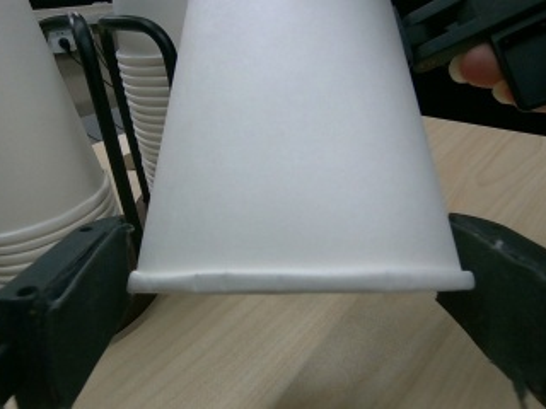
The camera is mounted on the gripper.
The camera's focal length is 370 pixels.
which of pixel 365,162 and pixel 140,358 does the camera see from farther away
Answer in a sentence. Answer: Between pixel 365,162 and pixel 140,358, the one lying at greater depth is pixel 140,358.
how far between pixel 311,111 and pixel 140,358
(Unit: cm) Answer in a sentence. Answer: distance from pixel 311,111 to pixel 140,358 is roughly 14.0 cm
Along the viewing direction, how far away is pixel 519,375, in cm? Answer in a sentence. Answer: The camera is separated from pixel 519,375 by 6.8 cm.
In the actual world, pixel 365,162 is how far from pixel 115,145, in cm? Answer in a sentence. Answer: The vector from pixel 365,162 to pixel 115,145 has a length of 12.5 cm.
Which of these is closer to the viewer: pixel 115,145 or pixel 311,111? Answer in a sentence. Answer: Of pixel 115,145 and pixel 311,111, nearest the camera position is pixel 311,111.
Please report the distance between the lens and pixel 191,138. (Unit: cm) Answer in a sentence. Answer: The depth of pixel 191,138 is 8.1 cm.
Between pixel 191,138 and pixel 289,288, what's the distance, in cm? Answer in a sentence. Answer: The distance of pixel 191,138 from pixel 289,288 is about 3.9 cm.
